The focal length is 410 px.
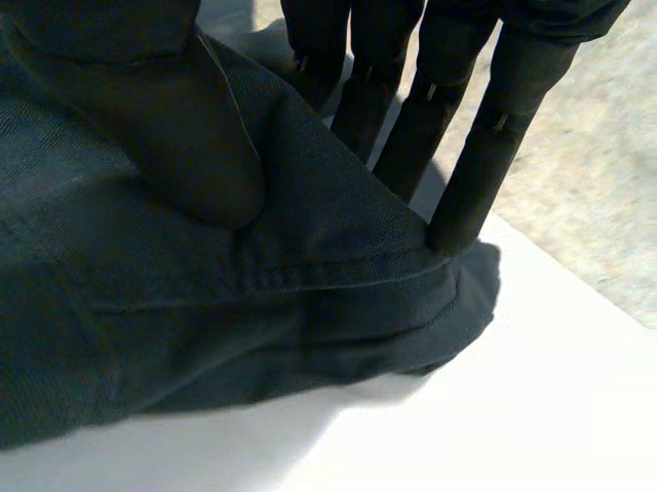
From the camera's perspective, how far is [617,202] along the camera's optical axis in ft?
1.67

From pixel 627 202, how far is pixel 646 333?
168 millimetres

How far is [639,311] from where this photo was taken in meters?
0.52

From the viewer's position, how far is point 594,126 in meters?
0.51

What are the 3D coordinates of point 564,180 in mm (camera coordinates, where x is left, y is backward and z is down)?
(-317, -532, -82)

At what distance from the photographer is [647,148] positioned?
1.588ft

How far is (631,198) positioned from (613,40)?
0.19m

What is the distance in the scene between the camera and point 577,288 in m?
0.47

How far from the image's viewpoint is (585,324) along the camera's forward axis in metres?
0.36

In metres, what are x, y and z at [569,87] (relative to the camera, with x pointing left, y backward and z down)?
(-0.310, -0.509, -0.198)

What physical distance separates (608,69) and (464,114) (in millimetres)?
172

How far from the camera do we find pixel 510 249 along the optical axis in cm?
44.4

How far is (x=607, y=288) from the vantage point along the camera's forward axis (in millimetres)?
532

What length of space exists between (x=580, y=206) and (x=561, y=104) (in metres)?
0.14

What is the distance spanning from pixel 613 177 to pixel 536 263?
17.2 cm

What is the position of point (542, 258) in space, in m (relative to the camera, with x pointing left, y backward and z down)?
(-0.269, -0.497, 0.020)

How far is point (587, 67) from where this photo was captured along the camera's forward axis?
49.7 cm

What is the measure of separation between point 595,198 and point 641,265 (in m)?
0.10
